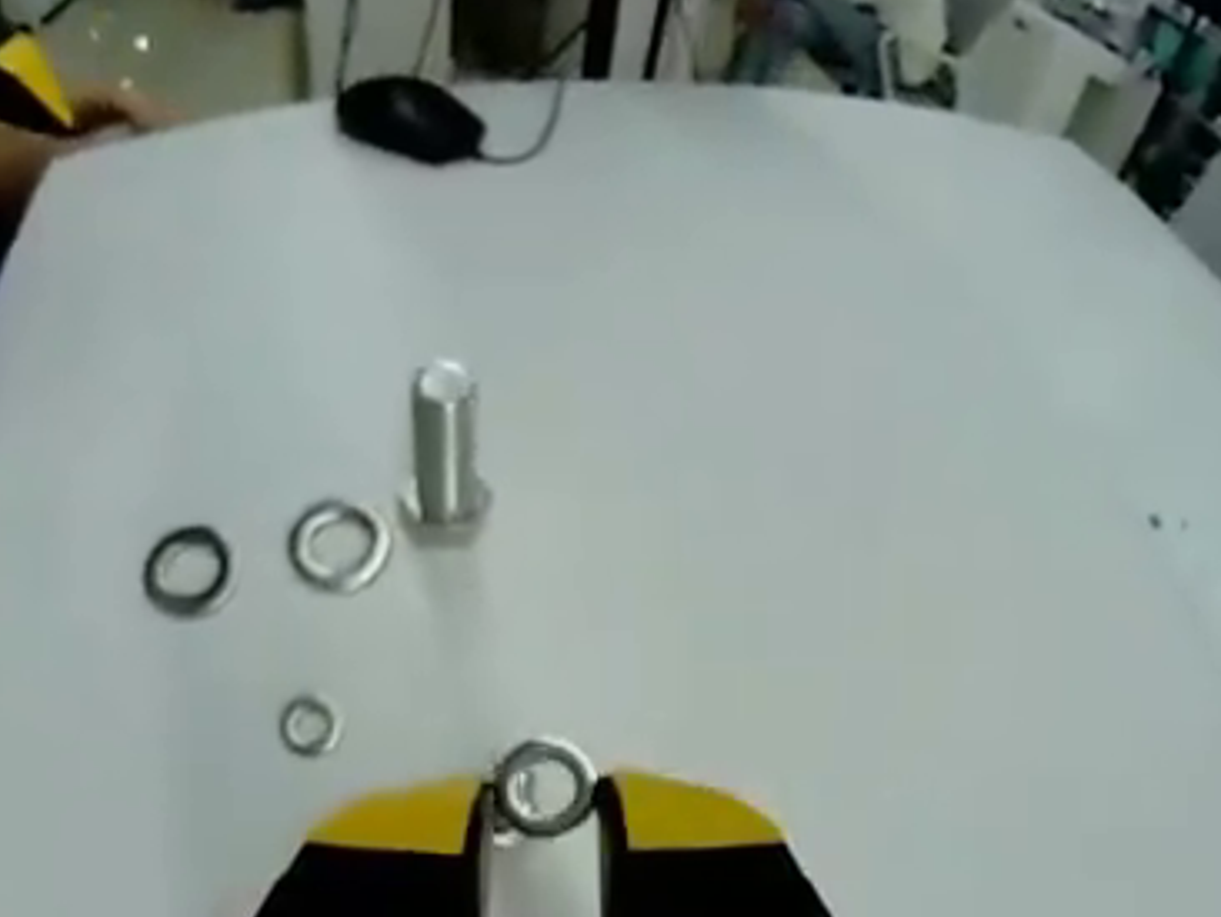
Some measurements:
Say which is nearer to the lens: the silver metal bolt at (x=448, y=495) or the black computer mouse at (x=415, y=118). silver metal bolt
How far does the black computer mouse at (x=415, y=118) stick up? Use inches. 1.3
